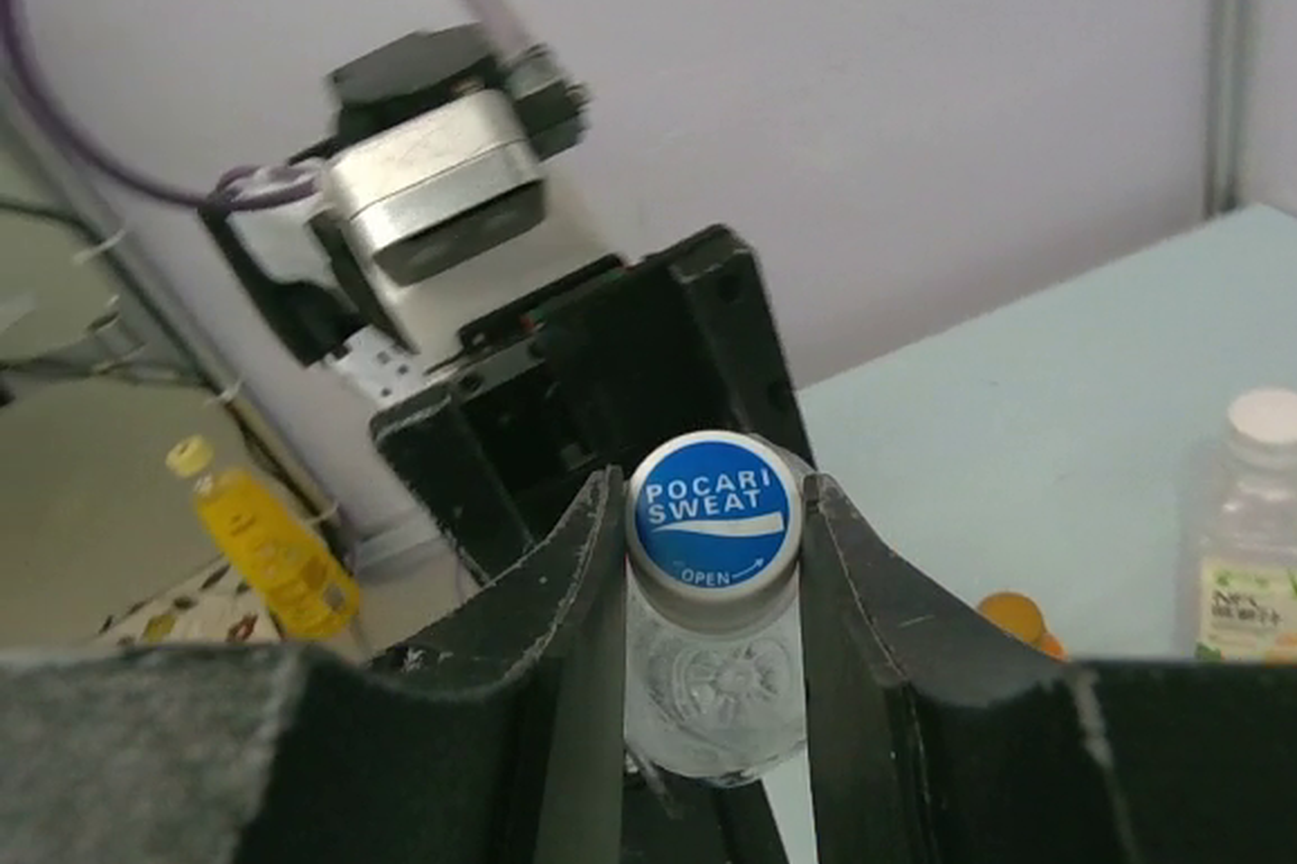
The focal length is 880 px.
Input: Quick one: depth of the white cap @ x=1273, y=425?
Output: 406 mm.
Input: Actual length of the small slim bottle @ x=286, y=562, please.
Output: 224 mm.
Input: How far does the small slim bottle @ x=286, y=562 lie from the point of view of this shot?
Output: 770 mm.
